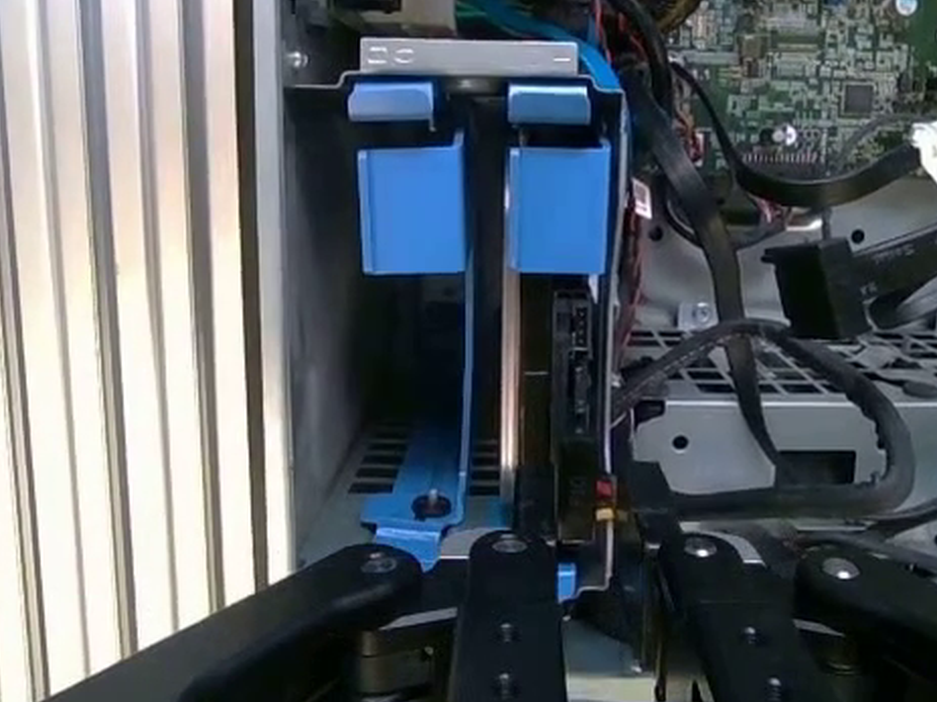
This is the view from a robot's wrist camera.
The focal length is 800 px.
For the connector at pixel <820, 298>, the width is 1.1cm.
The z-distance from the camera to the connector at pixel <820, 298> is 11.5cm.
